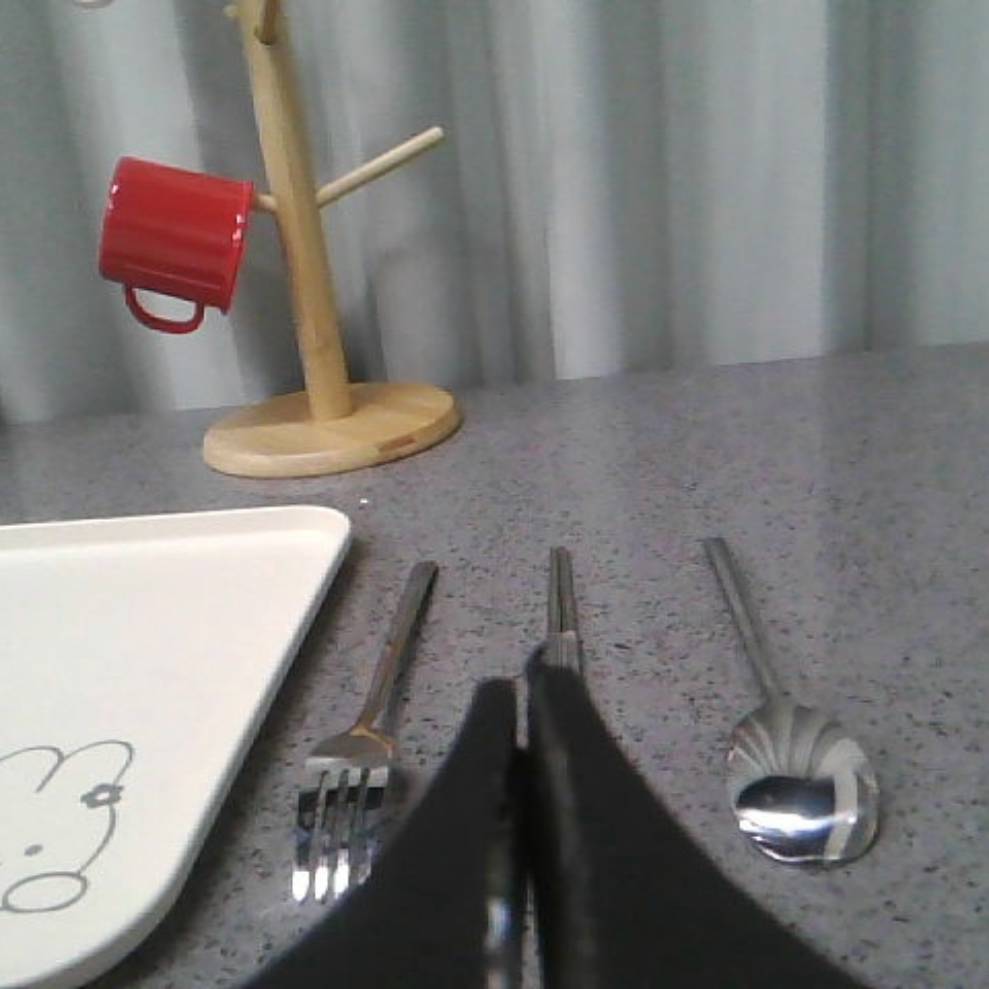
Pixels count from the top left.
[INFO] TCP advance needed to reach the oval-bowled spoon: 113 mm.
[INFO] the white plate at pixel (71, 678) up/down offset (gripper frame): 121 mm down.
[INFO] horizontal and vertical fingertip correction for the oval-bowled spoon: 69 mm right, 93 mm down.
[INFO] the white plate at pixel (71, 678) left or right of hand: Left.
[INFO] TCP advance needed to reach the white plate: 208 mm.
